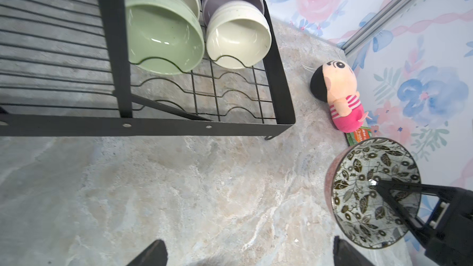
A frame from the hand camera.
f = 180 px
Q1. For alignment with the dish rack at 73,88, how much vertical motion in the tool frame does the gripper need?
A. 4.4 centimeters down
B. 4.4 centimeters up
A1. B

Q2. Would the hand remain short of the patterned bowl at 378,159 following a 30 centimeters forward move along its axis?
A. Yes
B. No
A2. B

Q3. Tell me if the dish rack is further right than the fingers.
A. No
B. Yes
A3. A

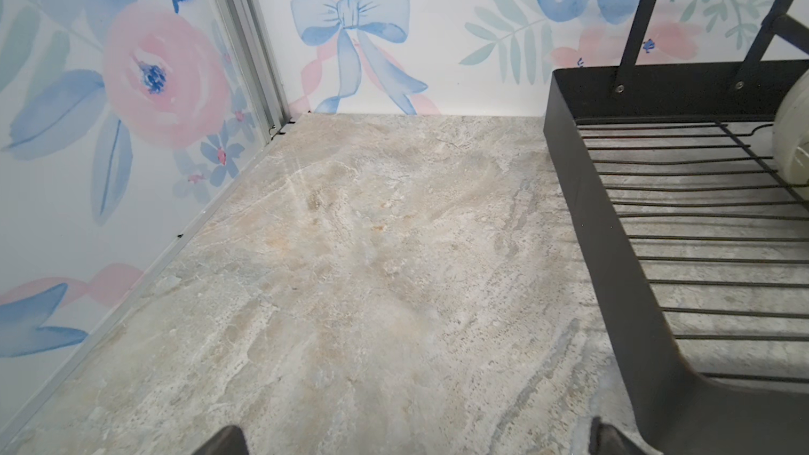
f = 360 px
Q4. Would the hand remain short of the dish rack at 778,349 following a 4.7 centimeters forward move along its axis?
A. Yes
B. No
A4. A

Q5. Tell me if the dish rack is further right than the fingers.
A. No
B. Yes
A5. B

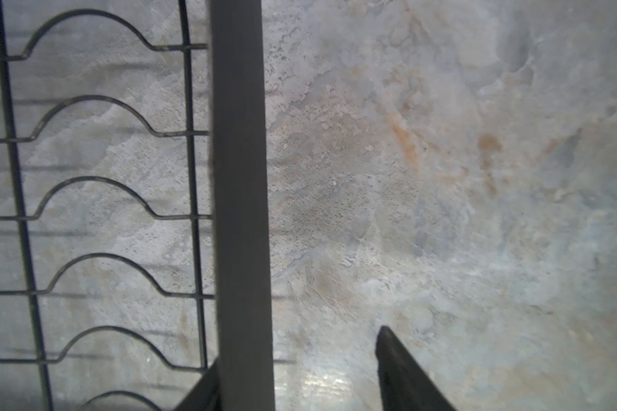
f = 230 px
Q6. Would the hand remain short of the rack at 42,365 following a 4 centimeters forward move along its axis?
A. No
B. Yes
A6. A

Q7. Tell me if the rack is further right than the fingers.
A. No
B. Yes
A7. A

